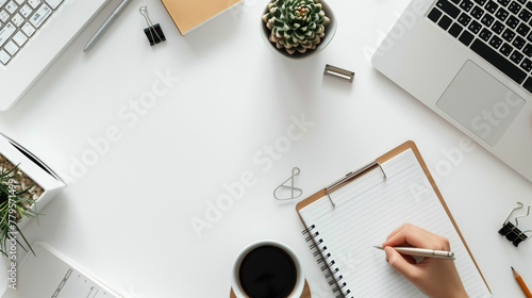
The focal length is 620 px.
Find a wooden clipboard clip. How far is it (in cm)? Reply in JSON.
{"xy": [351, 178], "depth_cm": 101.9}
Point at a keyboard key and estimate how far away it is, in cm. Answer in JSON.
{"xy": [498, 61], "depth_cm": 98.4}
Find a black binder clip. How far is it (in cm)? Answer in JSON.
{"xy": [152, 29], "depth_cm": 102.2}
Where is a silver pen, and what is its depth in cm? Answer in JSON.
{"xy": [422, 252], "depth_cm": 92.7}
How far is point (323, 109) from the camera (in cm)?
103.2
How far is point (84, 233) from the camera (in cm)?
103.6
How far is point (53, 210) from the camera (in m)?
1.034
